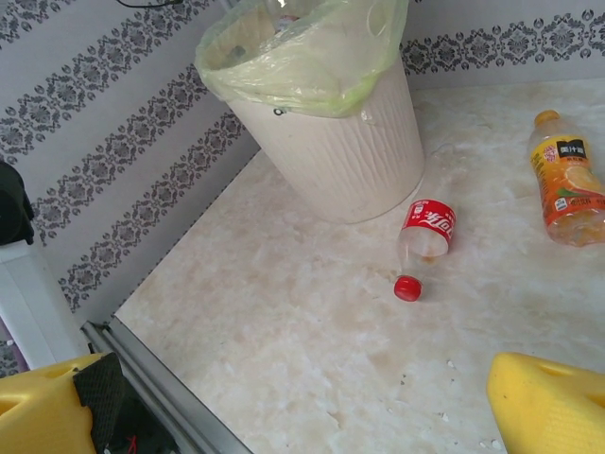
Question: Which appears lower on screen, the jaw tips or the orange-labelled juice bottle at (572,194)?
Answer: The jaw tips.

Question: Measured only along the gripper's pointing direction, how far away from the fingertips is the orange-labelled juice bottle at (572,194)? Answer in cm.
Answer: 29.4 cm.

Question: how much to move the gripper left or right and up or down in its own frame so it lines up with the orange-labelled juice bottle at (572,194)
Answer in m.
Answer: Right: 0.284 m and down: 0.061 m.

